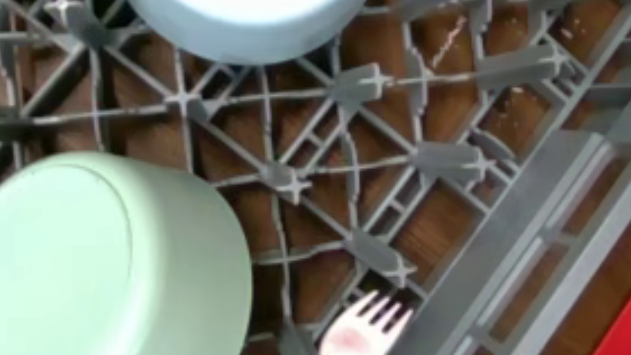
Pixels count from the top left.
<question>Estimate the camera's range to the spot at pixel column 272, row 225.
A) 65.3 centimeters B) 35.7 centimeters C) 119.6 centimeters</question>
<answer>B) 35.7 centimeters</answer>
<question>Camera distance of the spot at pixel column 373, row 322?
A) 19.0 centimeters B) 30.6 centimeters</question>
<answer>B) 30.6 centimeters</answer>
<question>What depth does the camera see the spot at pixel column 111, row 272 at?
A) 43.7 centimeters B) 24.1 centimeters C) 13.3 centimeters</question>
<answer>B) 24.1 centimeters</answer>
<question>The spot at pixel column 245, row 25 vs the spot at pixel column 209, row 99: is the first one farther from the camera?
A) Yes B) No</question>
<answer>B) No</answer>
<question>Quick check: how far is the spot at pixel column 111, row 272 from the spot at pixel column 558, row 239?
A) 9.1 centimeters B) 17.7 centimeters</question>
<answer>B) 17.7 centimeters</answer>
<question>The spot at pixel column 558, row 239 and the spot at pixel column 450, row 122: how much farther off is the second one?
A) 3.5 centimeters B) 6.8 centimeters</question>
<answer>B) 6.8 centimeters</answer>
